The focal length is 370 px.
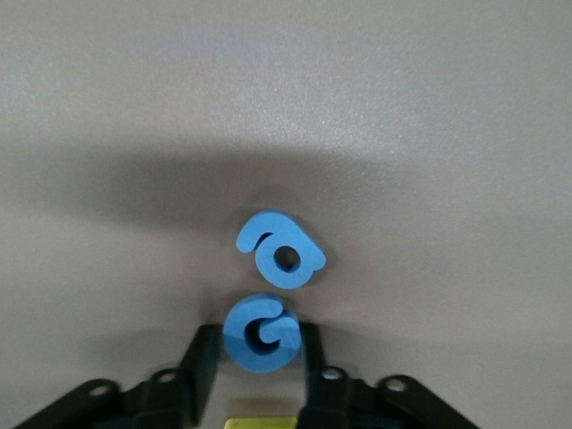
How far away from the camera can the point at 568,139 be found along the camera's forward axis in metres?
0.145

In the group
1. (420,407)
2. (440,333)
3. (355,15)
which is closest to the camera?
(420,407)

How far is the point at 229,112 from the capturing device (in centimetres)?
14.2

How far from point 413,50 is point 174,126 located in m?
0.098

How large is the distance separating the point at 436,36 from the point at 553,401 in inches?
6.52

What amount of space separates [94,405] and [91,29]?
0.131 meters

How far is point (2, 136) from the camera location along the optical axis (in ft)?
0.468

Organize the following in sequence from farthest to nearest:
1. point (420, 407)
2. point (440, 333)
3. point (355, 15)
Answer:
point (440, 333) > point (355, 15) > point (420, 407)

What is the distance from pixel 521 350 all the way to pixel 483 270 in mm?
42

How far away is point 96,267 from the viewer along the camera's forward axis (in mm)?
151

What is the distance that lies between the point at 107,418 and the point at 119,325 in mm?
57

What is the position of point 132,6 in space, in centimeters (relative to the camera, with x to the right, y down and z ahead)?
(-5.8, -7.9, 13.6)

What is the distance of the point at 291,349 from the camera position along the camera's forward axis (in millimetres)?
150

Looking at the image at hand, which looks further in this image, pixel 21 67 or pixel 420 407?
pixel 21 67

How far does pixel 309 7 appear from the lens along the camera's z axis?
13.7 cm

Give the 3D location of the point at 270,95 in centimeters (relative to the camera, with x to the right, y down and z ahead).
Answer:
(-0.6, -4.6, 14.1)

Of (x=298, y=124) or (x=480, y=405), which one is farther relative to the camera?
(x=480, y=405)

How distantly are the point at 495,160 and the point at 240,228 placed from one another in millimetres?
107

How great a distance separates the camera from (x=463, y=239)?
151 mm

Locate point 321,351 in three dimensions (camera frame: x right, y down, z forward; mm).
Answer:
(13, 51, 136)

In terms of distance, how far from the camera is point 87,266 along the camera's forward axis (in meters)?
0.151

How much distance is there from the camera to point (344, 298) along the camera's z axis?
0.508 feet

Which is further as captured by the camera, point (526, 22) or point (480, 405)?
point (480, 405)
